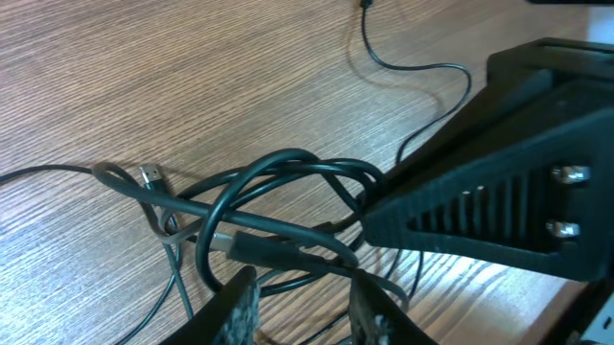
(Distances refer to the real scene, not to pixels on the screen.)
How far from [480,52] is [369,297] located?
36.0cm

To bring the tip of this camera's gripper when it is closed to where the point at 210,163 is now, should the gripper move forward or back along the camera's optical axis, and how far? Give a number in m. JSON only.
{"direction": "forward", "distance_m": 0.145}

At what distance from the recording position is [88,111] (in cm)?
21.9

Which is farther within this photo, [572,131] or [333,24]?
[333,24]

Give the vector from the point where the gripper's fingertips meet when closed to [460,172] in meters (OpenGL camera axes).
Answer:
(0.048, 0.034, -0.001)

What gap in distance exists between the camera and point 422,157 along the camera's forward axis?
0.109 meters

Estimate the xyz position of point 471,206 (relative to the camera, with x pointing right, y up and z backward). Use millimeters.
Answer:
(54, -11, -102)

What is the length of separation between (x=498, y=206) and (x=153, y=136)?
22.2 cm

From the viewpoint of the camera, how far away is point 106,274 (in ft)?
0.688

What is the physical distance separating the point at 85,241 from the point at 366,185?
20.0 centimetres

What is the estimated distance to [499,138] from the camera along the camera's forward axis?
0.093 metres

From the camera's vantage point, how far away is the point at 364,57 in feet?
0.966

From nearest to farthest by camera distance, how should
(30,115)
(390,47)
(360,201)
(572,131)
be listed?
(572,131)
(360,201)
(30,115)
(390,47)

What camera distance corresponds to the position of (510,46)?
357mm

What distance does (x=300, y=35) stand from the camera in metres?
0.277

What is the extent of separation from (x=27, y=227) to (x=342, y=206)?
0.223 meters

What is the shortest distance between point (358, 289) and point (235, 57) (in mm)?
228

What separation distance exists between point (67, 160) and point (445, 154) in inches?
9.33

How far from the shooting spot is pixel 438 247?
110 millimetres

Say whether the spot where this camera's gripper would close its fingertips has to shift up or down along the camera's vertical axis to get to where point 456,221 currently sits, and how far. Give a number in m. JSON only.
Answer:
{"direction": "up", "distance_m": 0.017}

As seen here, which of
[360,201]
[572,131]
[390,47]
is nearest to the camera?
[572,131]

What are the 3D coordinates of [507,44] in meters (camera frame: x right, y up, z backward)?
(0.230, 0.149, -0.355)

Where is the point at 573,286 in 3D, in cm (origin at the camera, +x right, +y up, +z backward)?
(29.1, -12.4, -33.8)

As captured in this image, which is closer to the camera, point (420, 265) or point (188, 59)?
point (188, 59)

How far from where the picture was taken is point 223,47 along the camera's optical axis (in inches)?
10.03

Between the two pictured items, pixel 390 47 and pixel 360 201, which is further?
pixel 390 47

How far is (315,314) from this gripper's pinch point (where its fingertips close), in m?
0.174
